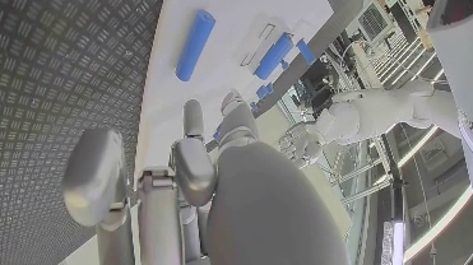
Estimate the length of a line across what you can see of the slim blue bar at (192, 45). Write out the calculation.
Actual size ≈ 4.9 cm
Opposite edges: (178, 78), (208, 13)
Size in the image = √((208 − 178)² + (78 − 13)²) = 72 px
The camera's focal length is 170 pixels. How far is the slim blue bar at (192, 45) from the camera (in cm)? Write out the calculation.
Distance = focal length × actual size ÷ size in the image = 170 × 4.9 ÷ 72 = 11.6 cm
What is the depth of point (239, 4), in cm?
12.7
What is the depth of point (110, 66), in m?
0.097
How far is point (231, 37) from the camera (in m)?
0.158
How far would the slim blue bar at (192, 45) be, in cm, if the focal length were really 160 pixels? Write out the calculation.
Distance = focal length × actual size ÷ size in the image = 160 × 4.9 ÷ 72 = 10.9 cm
